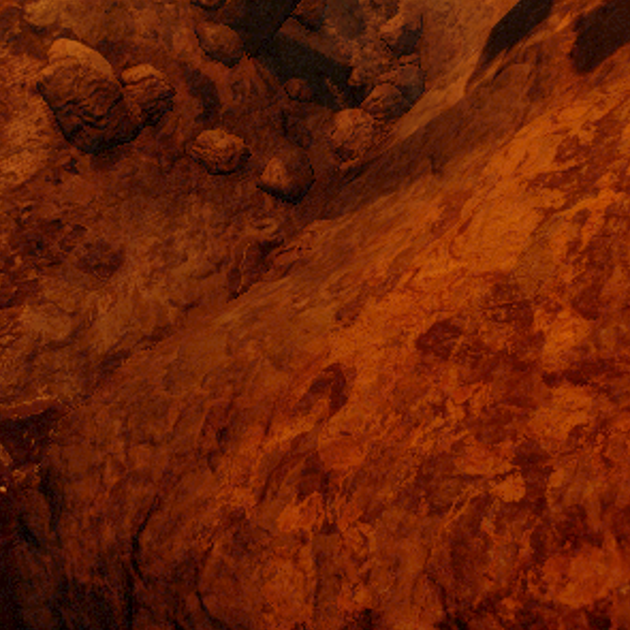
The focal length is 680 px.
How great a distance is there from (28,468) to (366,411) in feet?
3.21

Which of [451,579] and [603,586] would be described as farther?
[451,579]

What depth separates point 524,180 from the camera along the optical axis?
1.55 metres

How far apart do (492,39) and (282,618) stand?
2.07 m

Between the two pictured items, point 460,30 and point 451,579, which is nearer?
point 451,579

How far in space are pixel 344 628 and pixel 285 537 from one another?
0.66 ft

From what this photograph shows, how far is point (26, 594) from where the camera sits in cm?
171

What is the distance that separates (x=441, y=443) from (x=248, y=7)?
203 cm

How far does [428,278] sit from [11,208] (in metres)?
1.44

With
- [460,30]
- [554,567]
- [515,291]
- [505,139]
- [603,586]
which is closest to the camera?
[603,586]

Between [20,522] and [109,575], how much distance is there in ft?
1.36

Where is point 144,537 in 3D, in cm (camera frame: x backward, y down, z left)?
(-141, 41, 33)

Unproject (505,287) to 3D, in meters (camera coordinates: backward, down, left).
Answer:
(-1.32, -0.06, -0.36)

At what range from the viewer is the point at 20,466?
5.93 ft

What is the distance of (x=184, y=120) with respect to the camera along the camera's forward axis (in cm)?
251

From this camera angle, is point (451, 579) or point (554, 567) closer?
point (554, 567)

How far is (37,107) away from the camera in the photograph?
7.36 feet

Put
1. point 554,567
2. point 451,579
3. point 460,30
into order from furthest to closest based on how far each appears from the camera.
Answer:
point 460,30 → point 451,579 → point 554,567

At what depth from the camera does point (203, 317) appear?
217 cm

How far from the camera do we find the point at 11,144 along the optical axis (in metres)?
2.21

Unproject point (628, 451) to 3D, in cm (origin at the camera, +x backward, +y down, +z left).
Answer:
(-90, 16, -38)

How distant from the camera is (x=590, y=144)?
1448 mm

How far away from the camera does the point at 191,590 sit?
129 cm
